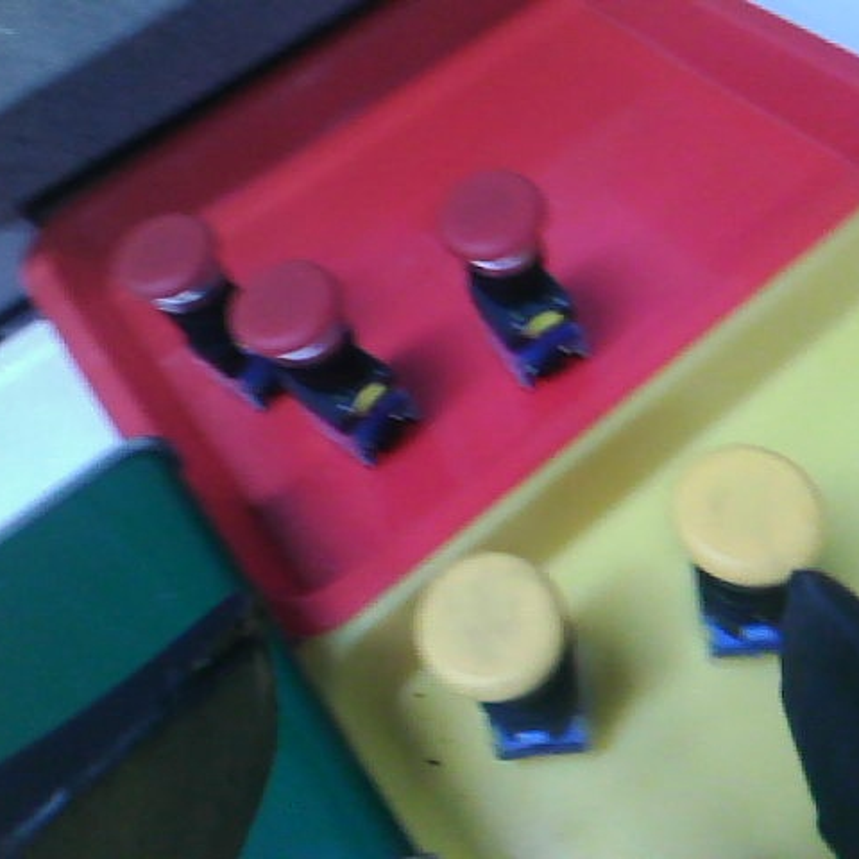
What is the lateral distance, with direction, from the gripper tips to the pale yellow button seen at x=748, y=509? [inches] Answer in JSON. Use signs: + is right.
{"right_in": 2.2}
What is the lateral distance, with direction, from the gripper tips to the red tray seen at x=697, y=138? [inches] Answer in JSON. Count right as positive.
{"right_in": 3.0}
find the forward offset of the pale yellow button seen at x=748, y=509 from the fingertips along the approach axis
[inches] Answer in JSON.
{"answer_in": 4.1}
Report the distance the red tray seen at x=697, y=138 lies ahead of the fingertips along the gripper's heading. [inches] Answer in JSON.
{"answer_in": 12.5}
